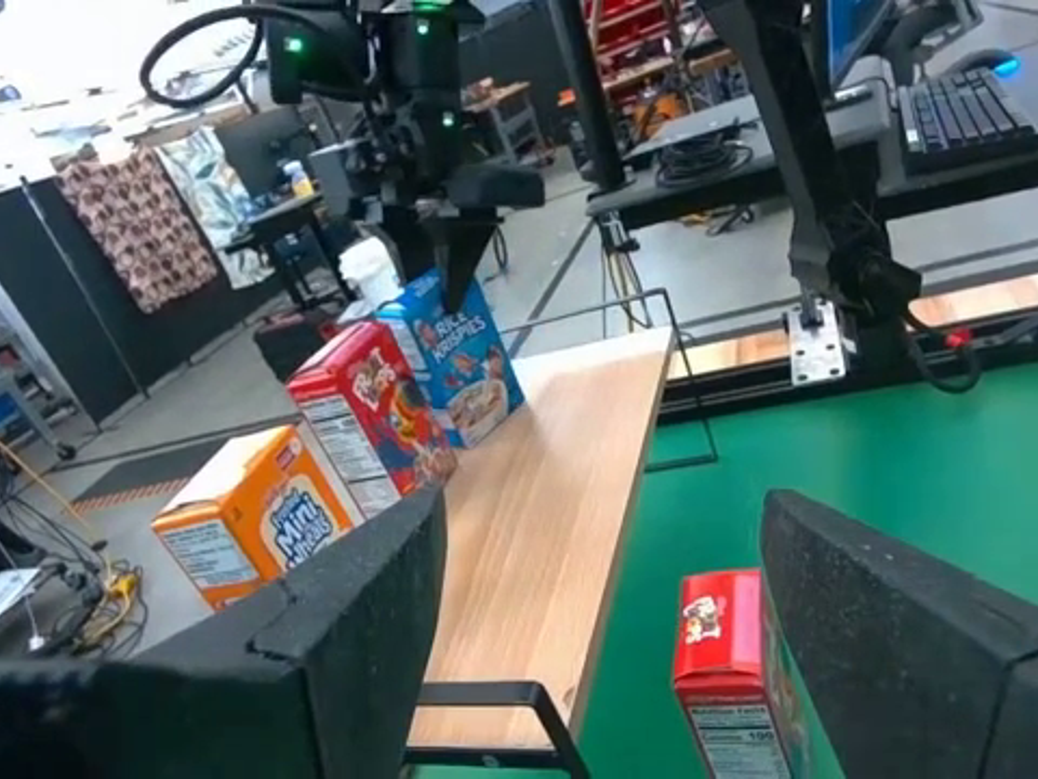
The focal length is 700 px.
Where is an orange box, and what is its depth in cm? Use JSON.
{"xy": [249, 518], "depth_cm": 32.3}
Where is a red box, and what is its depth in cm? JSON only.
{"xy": [355, 392], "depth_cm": 43.9}
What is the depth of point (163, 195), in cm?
537.6
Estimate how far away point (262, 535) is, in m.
0.328
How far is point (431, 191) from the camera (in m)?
0.494
